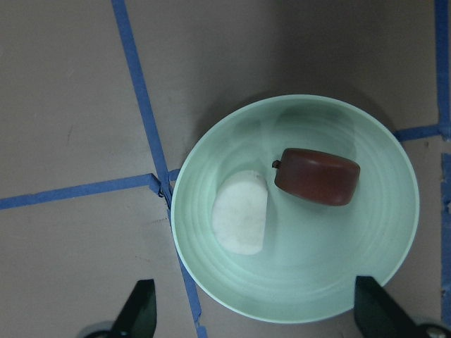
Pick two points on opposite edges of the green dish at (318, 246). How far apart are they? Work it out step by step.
Actual span: about 19.6 cm
Edge pixels: (195, 280), (392, 136)
Apparent span = sqrt((392 - 195)^2 + (280 - 136)^2) = 244 px
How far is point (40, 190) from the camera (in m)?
0.29
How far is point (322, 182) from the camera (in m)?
0.24
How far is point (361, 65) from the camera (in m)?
0.26
